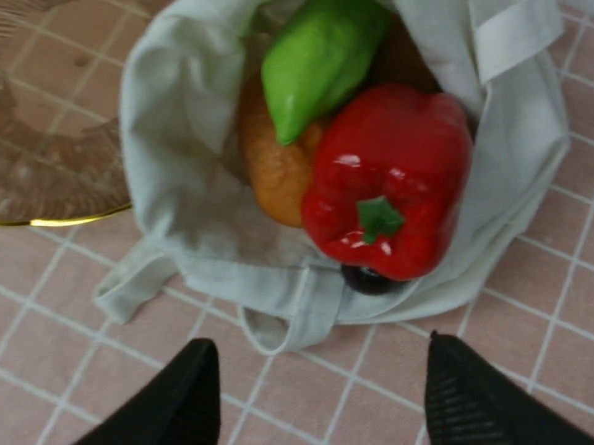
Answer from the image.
distance from camera to the spot at pixel (545, 291)? In centimetres, please. Round it. Don't use digits. Thirty-six centimetres.
Camera-to-spot at pixel (344, 117) range? In centimetres, please. Round it. Don't use digits. Twenty-six centimetres.
quick check: the spot at pixel (562, 368) or the spot at pixel (21, 176) closer to cam? The spot at pixel (562, 368).
Are the camera and the spot at pixel (393, 288) more than 21 centimetres apart? Write 1 for yes and 0 for no. 1
Which is closest to the camera between the spot at pixel (426, 170) and the spot at pixel (281, 326)? The spot at pixel (426, 170).
How far from the spot at pixel (281, 326) is the spot at pixel (344, 117)? In centimetres, please. Round it. Don't use digits. Thirteen centimetres.
